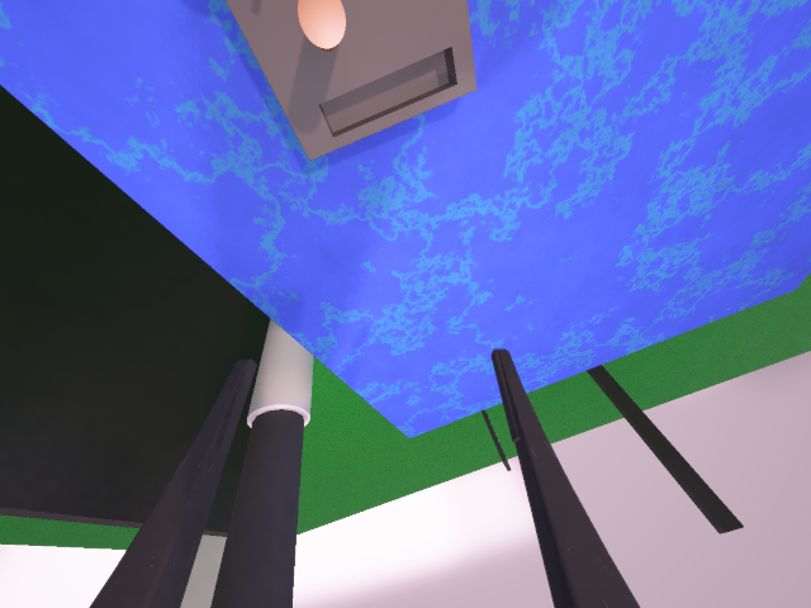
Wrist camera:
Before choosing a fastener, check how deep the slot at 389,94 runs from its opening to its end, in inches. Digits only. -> 0.7
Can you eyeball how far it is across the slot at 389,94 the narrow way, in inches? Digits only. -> 0.8
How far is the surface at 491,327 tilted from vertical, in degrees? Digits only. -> 90
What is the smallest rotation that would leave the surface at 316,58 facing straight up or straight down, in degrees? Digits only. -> 0
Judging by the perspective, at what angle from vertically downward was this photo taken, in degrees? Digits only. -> 43
